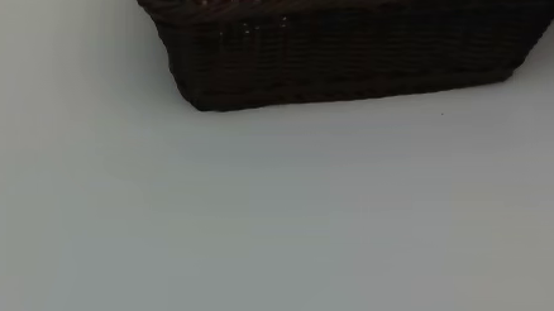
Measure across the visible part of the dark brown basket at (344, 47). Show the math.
Actual span ≈ 23.8 cm
Opposite edges: (158, 31), (544, 31)
Span in pixels = 544 − 158 = 386 px
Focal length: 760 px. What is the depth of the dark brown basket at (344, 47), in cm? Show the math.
Distance from the camera = focal length × actual span / span in pixels = 760 × 23.8 / 386 = 46.9 cm
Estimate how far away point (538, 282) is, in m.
0.434
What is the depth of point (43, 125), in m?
0.516
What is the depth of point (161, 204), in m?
0.472
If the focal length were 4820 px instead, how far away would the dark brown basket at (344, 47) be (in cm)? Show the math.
Distance from the camera = focal length × actual span / span in pixels = 4820 × 23.8 / 386 = 297.2 cm
